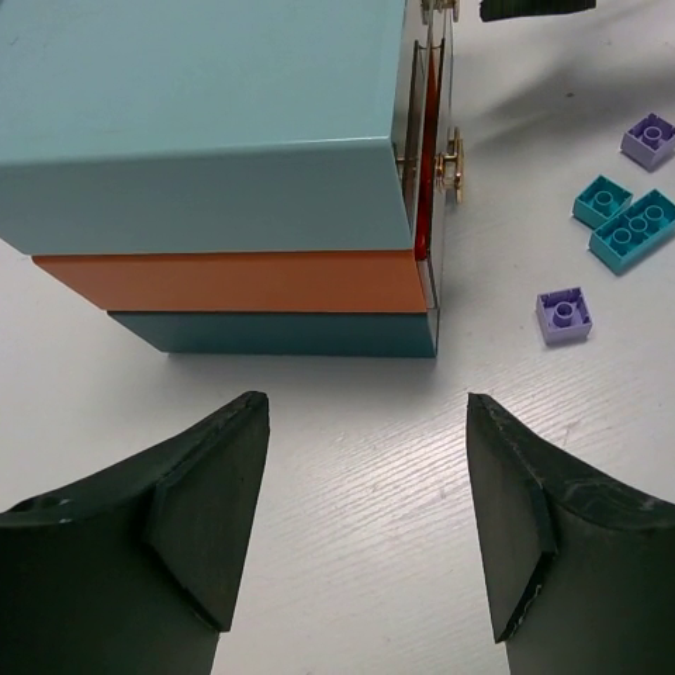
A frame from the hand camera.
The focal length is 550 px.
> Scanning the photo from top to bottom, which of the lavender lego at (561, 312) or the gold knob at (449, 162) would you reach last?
the lavender lego
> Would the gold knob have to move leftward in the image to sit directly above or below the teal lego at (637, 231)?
no
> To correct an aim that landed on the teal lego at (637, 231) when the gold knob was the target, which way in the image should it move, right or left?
left
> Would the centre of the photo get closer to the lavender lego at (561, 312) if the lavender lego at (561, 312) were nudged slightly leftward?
yes
